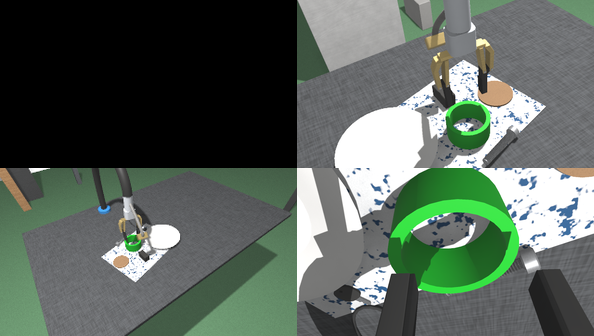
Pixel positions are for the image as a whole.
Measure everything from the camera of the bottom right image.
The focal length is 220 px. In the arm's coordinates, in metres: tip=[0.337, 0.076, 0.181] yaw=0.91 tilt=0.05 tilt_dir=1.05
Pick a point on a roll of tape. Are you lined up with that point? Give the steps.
Roll of tape: at (457, 261)
Where the gripper would land: (457, 197)
Gap right in the picture: about -0.001 m
Gap up in the picture: about -0.057 m
Picture right, in the arm's axes = (cos(yaw), sin(yaw)) = (cos(0.91), sin(0.91)) = (0.614, 0.790)
Picture up, in the arm's axes = (-sin(yaw), cos(yaw)) = (-0.790, 0.614)
Move = gap right * picture right + gap up * picture up = -0.001 * (0.614, 0.790) + (-0.057) * (-0.790, 0.614) = (0.044, -0.036) m
New position = tip + move = (0.337, 0.076) + (0.044, -0.036) = (0.381, 0.040) m
Distance to move = sqrt(0.044^2 + (-0.036)^2) = 0.057 m
Lined up (within 0.02 m)? 0.057 >= 0.02, so no
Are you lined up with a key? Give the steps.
Key: at (350, 294)
Where the gripper would land: (457, 197)
Gap right in the picture: about -0.126 m
Gap up in the picture: about -0.121 m
Picture right, in the arm's axes = (cos(yaw), sin(yaw)) = (cos(0.91), sin(0.91)) = (0.614, 0.790)
Picture up, in the arm's axes = (-sin(yaw), cos(yaw)) = (-0.790, 0.614)
Move = gap right * picture right + gap up * picture up = -0.126 * (0.614, 0.790) + (-0.121) * (-0.790, 0.614) = (0.018, -0.174) m
New position = tip + move = (0.337, 0.076) + (0.018, -0.174) = (0.355, -0.098) m
Distance to move = sqrt(0.018^2 + (-0.174)^2) = 0.175 m
Lined up (within 0.02 m)? 0.175 >= 0.02, so no
